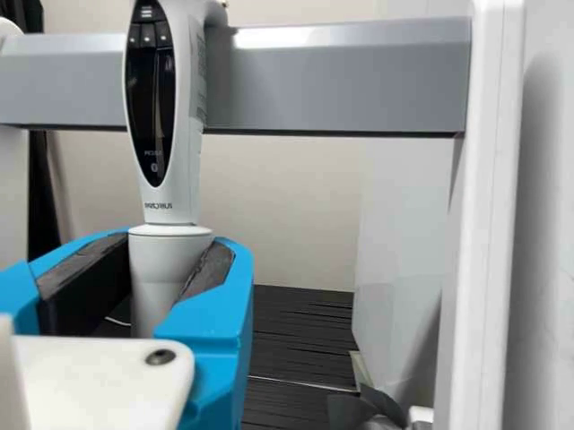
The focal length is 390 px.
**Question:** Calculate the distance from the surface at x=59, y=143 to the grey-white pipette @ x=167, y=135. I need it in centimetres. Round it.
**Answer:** I get 96 cm.

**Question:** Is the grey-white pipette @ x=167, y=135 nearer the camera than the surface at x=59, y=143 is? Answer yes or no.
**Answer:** Yes

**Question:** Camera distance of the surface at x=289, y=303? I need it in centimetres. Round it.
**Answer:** Depth: 68 cm.

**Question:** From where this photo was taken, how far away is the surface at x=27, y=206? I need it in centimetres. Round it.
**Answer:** Estimated at 25 cm.

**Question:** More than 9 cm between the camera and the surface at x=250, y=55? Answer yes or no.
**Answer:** Yes

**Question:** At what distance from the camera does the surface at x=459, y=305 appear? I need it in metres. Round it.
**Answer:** Estimated at 0.16 m.

